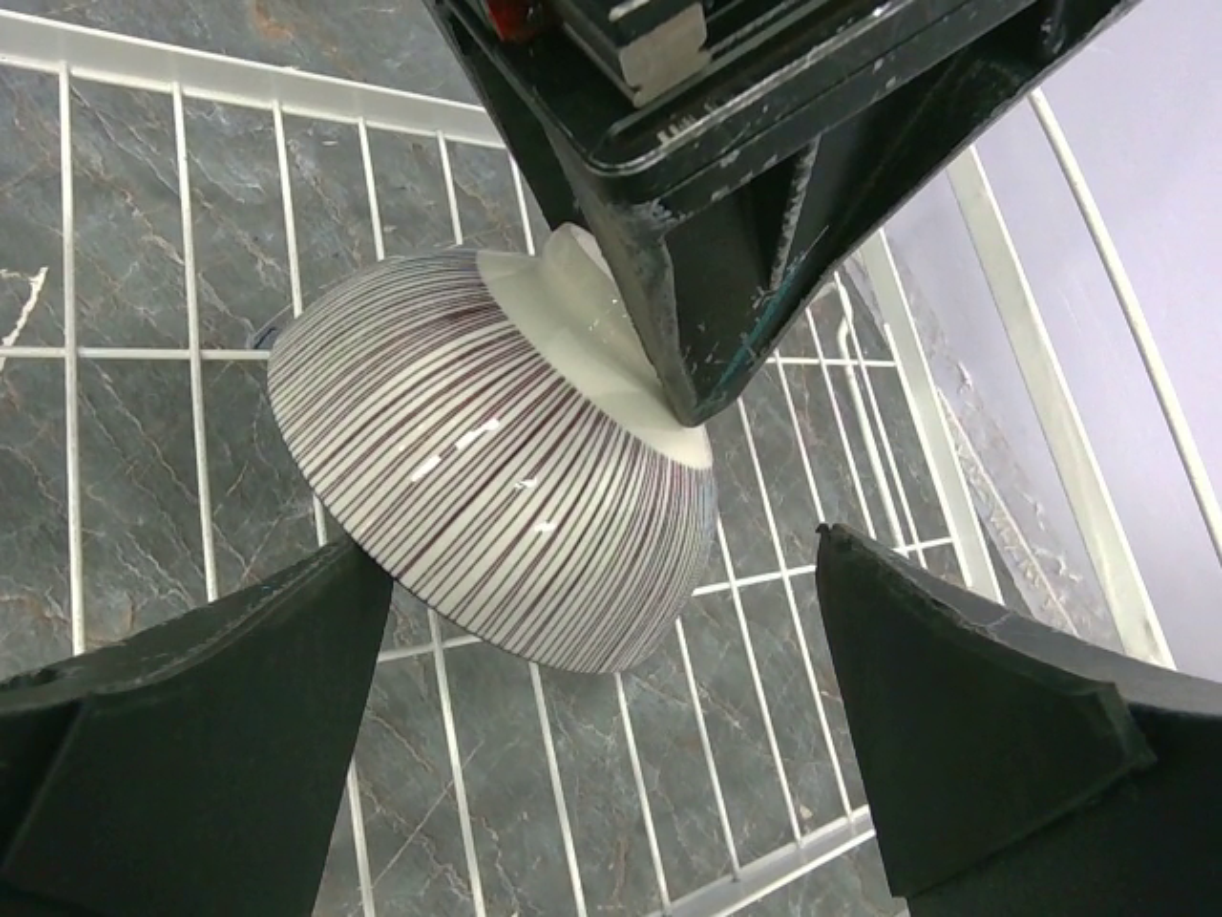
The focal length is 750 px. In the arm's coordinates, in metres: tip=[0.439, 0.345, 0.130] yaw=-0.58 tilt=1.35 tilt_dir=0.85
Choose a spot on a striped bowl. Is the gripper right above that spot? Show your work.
Striped bowl: pixel (468, 405)
Spot straight below the gripper: (601, 545)
Gap right in the image: about -0.034 m
Gap up in the image: about 0.016 m
Image right, in the arm's axes = (cos(yaw), sin(yaw)) = (cos(-0.58), sin(-0.58)) = (0.836, -0.548)
Image up, in the arm's axes = (-sin(yaw), cos(yaw)) = (0.548, 0.836)
Move = gap right * image right + gap up * image up = -0.034 * (0.836, -0.548) + 0.016 * (0.548, 0.836) = (-0.020, 0.032) m
Target = tip + move = (0.439, 0.345) + (-0.020, 0.032) = (0.419, 0.377) m
Distance to move = sqrt((-0.020)^2 + 0.032^2) = 0.038 m
Lined up (within 0.02 m)? 0.038 >= 0.02, so no
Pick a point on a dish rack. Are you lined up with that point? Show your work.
Dish rack: pixel (464, 851)
Spot straight below the gripper: (601, 545)
Gap right in the image: about 0.024 m (measured in the arm's xy plane; from this camera angle, the point appears left of the landing spot)
Gap up in the image: about -0.062 m
Image right, in the arm's axes = (cos(yaw), sin(yaw)) = (cos(-0.58), sin(-0.58)) = (0.836, -0.548)
Image up, in the arm's axes = (-sin(yaw), cos(yaw)) = (0.548, 0.836)
Move = gap right * image right + gap up * image up = 0.024 * (0.836, -0.548) + (-0.062) * (0.548, 0.836) = (-0.014, -0.065) m
Target = tip + move = (0.439, 0.345) + (-0.014, -0.065) = (0.425, 0.280) m
Distance to move = sqrt((-0.014)^2 + (-0.065)^2) = 0.066 m
Lined up (within 0.02 m)? 0.066 >= 0.02, so no
